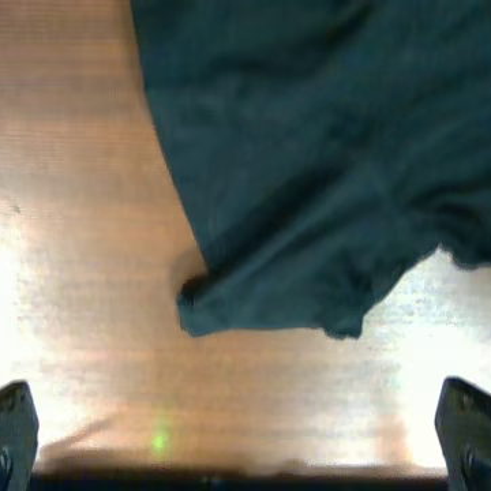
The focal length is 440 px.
In this image, the black fabric at (385, 130) sits on the gripper's right.
The along-axis distance from the fingertips to the black fabric at (385, 130) works out to 15.8 cm.
From the hand camera's perspective, the black fabric at (385, 130) is offset from the gripper centerline by 2.6 cm up.
